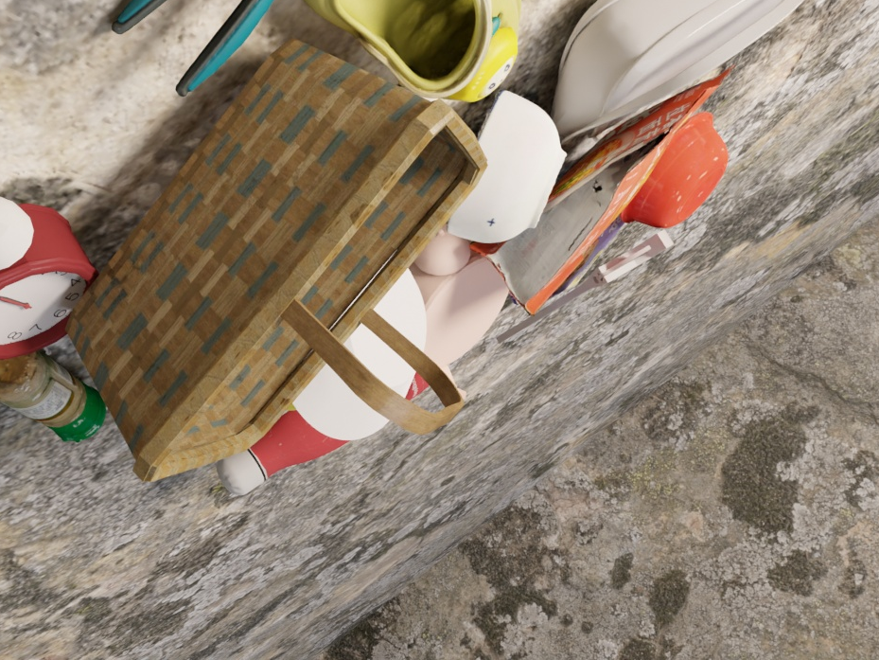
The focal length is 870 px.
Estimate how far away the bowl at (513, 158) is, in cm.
64.9
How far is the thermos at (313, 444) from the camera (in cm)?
86.6
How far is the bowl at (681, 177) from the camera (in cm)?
85.0
